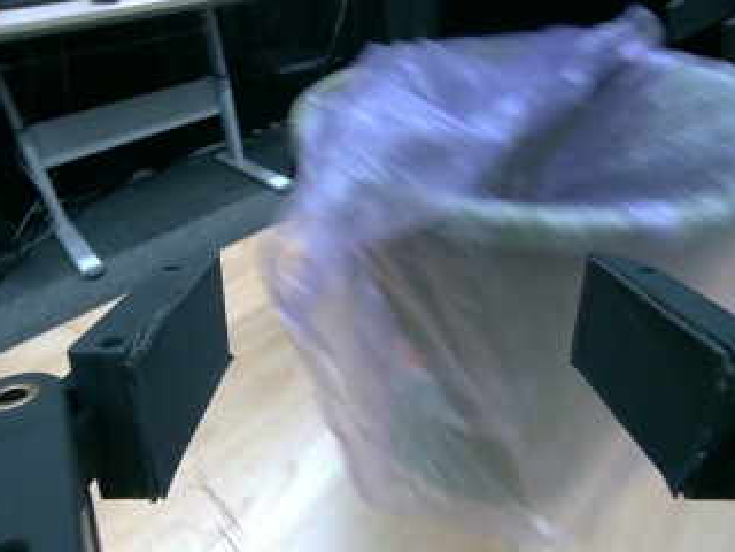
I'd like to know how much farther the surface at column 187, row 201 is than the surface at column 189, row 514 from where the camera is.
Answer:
The distance from the camera to the surface at column 187, row 201 exceeds that to the surface at column 189, row 514 by 1.71 meters.
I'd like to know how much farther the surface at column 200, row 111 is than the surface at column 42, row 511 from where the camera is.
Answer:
The distance from the camera to the surface at column 200, row 111 exceeds that to the surface at column 42, row 511 by 1.96 meters.
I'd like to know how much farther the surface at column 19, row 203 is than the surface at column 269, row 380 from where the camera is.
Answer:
The distance from the camera to the surface at column 19, row 203 exceeds that to the surface at column 269, row 380 by 1.38 meters.
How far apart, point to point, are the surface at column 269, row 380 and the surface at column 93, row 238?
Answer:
A straight line from the surface at column 269, row 380 to the surface at column 93, row 238 would be 1.71 meters long.
